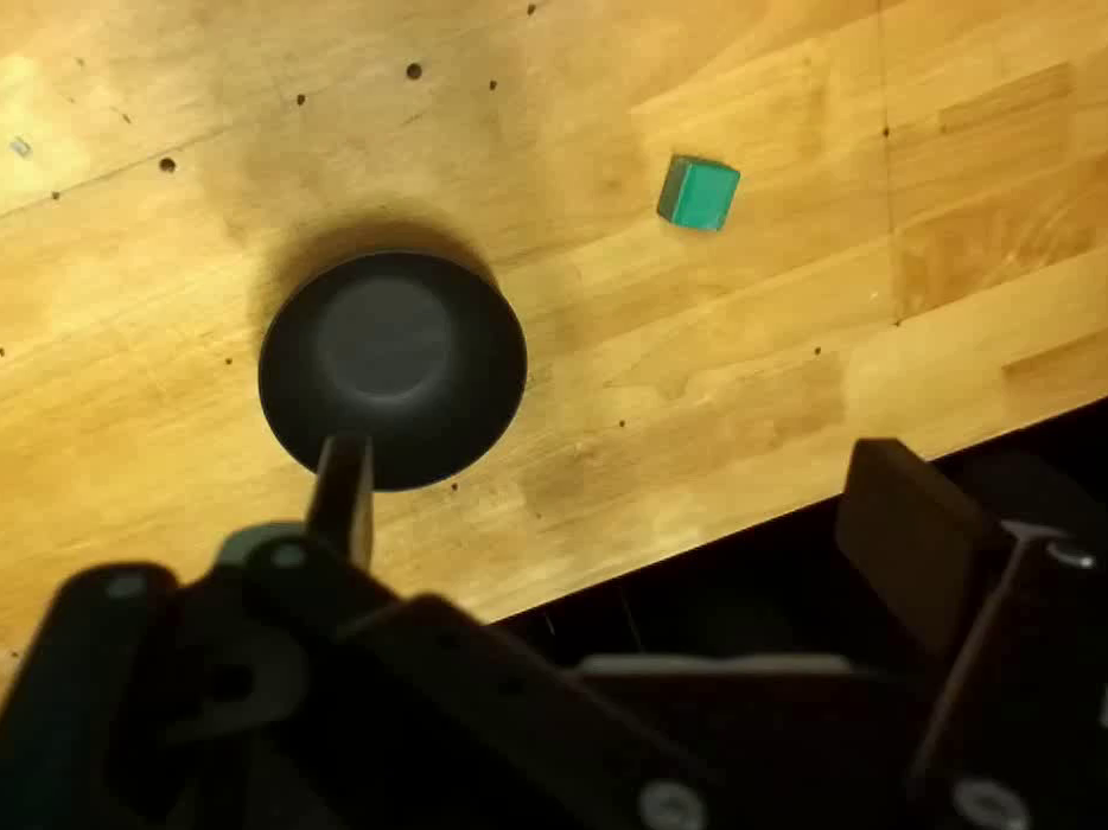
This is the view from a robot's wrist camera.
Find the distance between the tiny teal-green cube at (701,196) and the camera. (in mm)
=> About 564 millimetres from the camera.
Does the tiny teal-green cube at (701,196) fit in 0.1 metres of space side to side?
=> yes
